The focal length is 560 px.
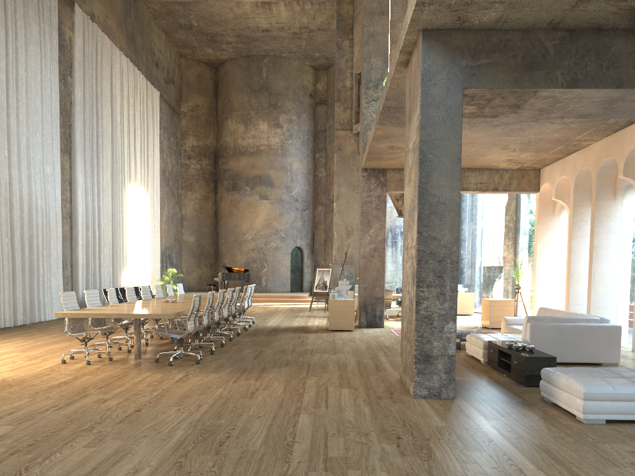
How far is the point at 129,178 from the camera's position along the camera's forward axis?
20.1 m

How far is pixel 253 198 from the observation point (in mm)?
27328

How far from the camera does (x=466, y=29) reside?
6.07 meters

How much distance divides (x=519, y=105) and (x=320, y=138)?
23.2 meters

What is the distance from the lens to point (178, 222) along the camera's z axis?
26.9 metres

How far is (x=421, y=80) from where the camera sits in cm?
605

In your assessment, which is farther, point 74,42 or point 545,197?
point 74,42

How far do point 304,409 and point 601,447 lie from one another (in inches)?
102

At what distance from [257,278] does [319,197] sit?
5463mm

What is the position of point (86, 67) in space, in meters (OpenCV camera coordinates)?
(-6.64, -4.84, 16.77)

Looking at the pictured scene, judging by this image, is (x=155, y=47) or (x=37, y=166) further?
(x=155, y=47)

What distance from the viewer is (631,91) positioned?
6092mm

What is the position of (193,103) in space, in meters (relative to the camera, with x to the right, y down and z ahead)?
(-6.04, -6.48, 28.22)

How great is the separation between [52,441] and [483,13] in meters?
5.45

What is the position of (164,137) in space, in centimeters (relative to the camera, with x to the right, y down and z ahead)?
(-666, -433, 2508)

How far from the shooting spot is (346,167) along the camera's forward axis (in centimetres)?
2079

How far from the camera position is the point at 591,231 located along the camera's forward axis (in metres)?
10.8

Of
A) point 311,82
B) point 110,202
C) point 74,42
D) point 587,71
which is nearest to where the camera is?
point 587,71

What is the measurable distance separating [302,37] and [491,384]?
21840 mm

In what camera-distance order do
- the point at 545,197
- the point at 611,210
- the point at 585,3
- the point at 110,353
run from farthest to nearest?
the point at 545,197, the point at 611,210, the point at 110,353, the point at 585,3

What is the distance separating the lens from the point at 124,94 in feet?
65.1

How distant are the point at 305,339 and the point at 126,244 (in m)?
10.7
